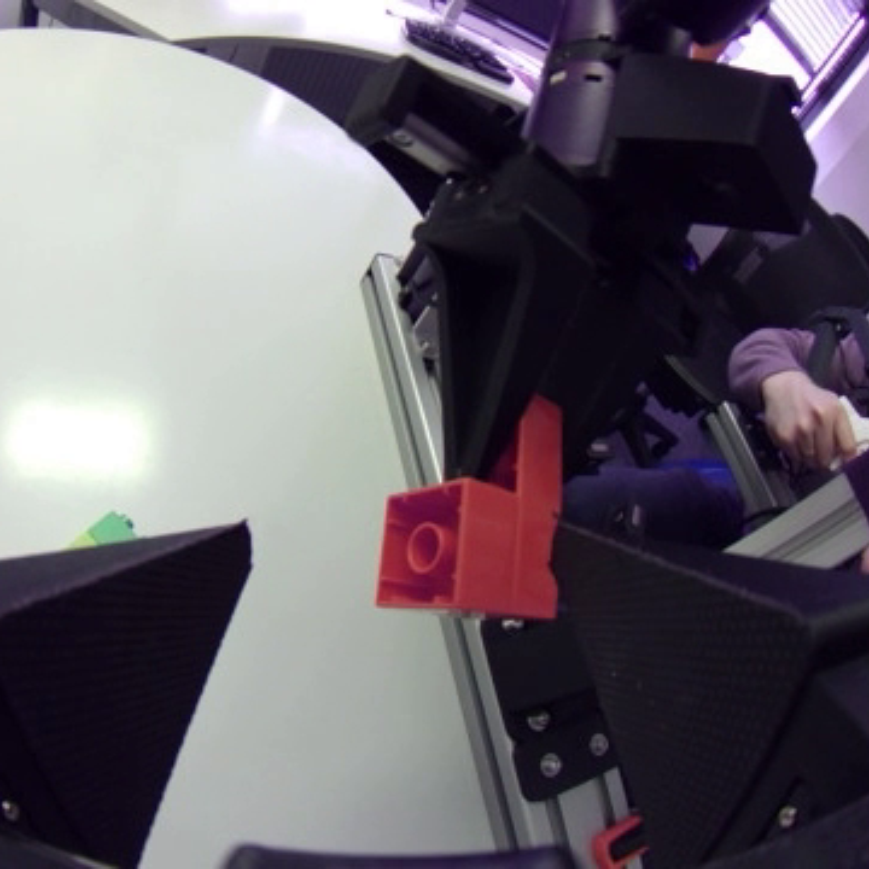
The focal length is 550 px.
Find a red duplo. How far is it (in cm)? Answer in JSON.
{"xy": [459, 537], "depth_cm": 12.7}
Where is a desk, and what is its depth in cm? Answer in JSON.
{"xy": [13, 242], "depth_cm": 35.0}
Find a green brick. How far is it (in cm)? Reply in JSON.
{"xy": [105, 525], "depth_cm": 24.5}
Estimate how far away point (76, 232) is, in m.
0.39
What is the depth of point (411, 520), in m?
0.15
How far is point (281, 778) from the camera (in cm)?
23.1
